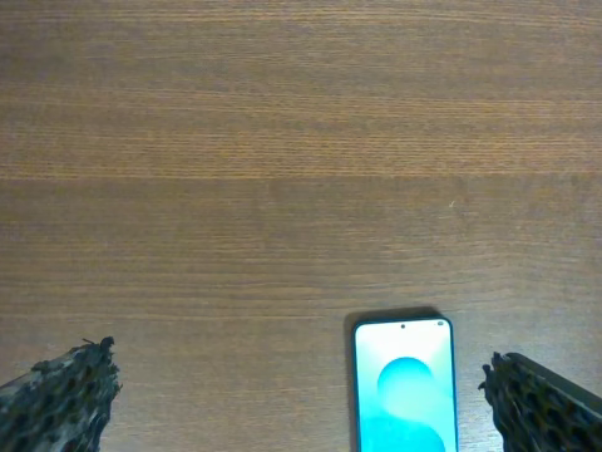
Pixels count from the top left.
> Camera distance of the spot at x=420, y=171?
(a) 313 mm (b) 208 mm
(a)
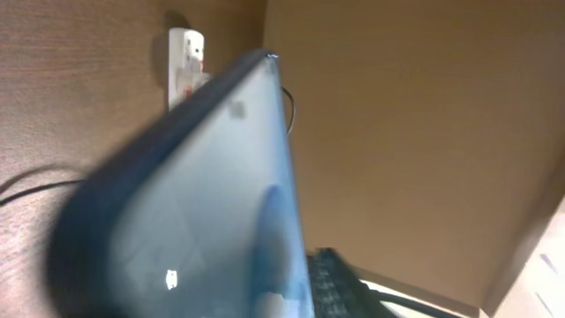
> Camera distance of the spot at x=470, y=300?
(a) 1716 mm (b) 836 mm (c) 198 mm (d) 407 mm
(b)
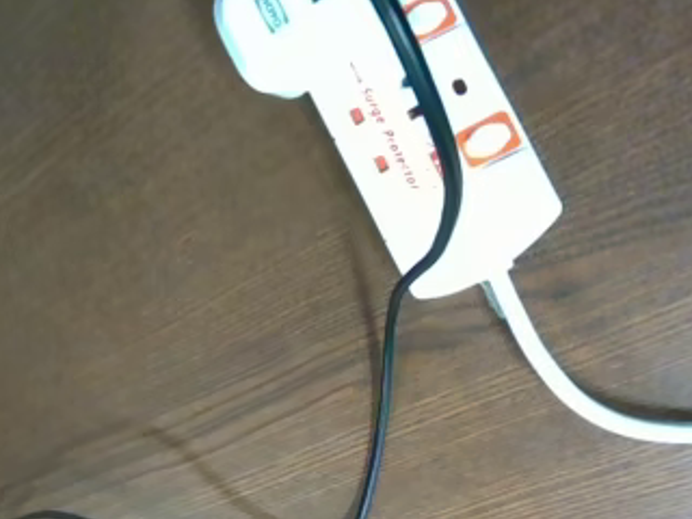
> Camera distance of the spot at x=264, y=78?
(a) 280 mm (b) 179 mm
(a)
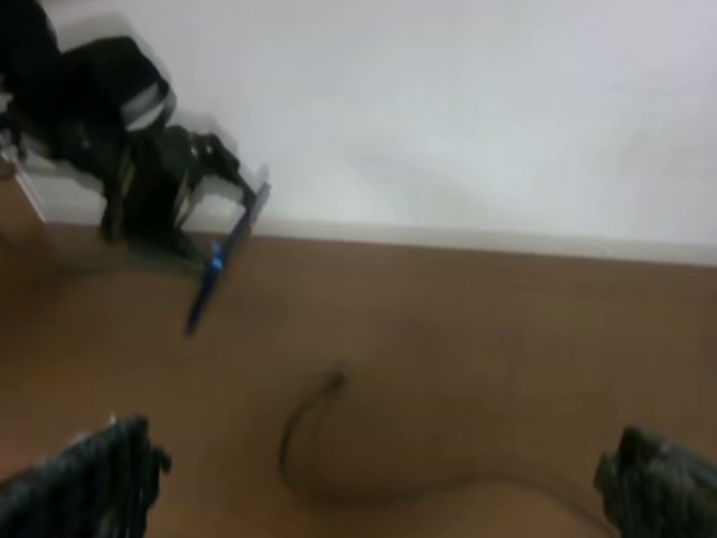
> Camera distance of the spot at x=568, y=79?
(a) 492 mm (b) 783 mm
(a)
